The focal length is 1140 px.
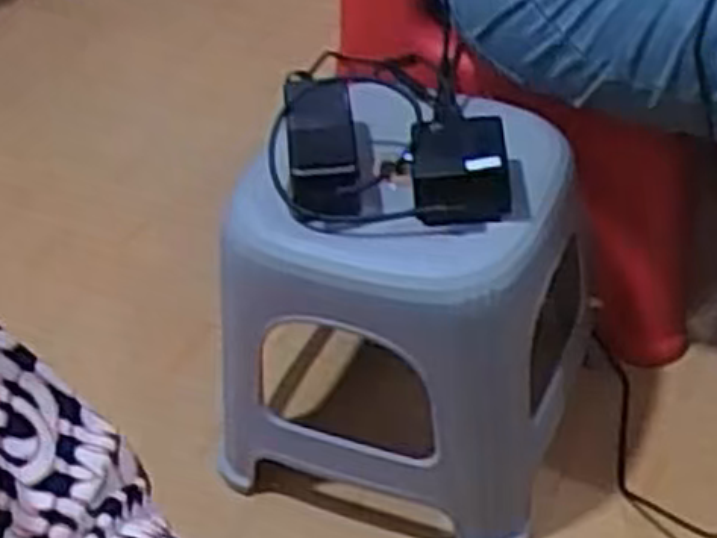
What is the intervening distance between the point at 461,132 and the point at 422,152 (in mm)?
89

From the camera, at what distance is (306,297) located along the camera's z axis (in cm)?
89.7

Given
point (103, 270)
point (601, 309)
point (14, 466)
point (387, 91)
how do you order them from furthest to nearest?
1. point (103, 270)
2. point (601, 309)
3. point (387, 91)
4. point (14, 466)

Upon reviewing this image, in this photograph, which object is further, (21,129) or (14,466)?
(21,129)

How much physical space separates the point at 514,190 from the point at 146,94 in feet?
2.881

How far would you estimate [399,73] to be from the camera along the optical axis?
104.8 cm

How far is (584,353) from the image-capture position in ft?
3.891

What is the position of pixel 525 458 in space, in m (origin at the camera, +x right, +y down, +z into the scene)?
(0.143, 0.162, 0.973)

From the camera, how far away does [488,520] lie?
1004mm

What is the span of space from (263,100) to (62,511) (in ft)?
3.848

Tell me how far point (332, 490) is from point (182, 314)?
312 millimetres

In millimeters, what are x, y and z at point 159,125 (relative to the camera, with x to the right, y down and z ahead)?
(-260, -189, 1521)

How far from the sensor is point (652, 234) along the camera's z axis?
1.145 m

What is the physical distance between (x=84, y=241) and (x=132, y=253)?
0.234ft

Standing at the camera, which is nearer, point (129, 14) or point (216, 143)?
point (216, 143)

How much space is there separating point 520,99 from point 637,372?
34.1 cm

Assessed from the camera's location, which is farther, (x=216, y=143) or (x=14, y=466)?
(x=216, y=143)

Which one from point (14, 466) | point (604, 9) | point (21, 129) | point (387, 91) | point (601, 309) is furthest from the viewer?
point (21, 129)

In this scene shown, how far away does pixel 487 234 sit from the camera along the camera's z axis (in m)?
0.883

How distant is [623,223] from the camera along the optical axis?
115.2 cm

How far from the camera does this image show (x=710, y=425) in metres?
1.121

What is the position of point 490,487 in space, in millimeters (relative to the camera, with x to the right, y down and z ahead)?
(114, 188, 979)

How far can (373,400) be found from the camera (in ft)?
4.007
